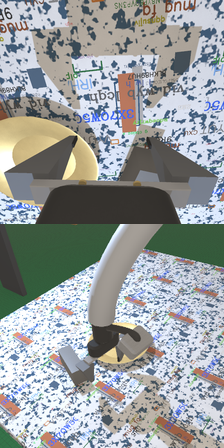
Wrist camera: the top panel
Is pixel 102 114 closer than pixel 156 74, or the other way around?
pixel 156 74

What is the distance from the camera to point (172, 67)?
151 mm

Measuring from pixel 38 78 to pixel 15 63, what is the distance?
0.027m

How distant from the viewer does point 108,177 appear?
0.219 meters

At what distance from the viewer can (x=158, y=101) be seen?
0.550 feet

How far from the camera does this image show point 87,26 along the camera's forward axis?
0.135 metres

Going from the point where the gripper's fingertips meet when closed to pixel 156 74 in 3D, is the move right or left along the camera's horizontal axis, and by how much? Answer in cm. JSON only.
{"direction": "right", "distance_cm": 5.0}

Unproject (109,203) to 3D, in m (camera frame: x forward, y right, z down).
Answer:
(0.070, -0.001, 0.047)

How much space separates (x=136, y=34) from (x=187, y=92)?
0.294ft

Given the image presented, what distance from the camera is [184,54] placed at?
0.146 m

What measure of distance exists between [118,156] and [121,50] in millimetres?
144

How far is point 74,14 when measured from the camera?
13.1 centimetres

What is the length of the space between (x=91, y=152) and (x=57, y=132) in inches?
1.96

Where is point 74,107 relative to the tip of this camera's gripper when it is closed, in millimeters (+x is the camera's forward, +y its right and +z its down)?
(17, -46, -35)

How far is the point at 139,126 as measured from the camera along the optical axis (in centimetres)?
18.2

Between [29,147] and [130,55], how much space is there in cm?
18.0

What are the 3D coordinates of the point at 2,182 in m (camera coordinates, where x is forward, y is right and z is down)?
(0.201, -0.162, 0.105)

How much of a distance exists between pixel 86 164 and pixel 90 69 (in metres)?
0.129

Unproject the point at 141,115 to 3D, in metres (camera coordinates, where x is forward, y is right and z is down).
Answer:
(0.175, 0.037, 0.004)

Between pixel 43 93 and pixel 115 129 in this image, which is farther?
pixel 115 129

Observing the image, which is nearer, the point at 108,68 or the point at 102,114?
the point at 108,68

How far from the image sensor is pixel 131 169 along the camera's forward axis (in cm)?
18.0

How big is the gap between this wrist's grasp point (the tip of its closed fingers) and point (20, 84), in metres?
0.122

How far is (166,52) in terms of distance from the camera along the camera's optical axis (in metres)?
0.145
